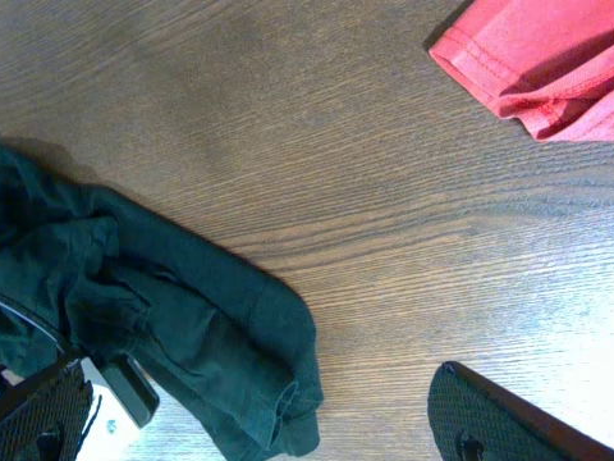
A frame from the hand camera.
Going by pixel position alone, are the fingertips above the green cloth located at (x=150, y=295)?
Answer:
no
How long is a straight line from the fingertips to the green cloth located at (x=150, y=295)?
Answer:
22.6 cm
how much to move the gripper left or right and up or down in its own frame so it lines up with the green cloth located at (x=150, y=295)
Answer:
left by 8.1 cm, then down by 10.0 cm
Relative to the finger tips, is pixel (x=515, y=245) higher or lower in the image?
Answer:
higher
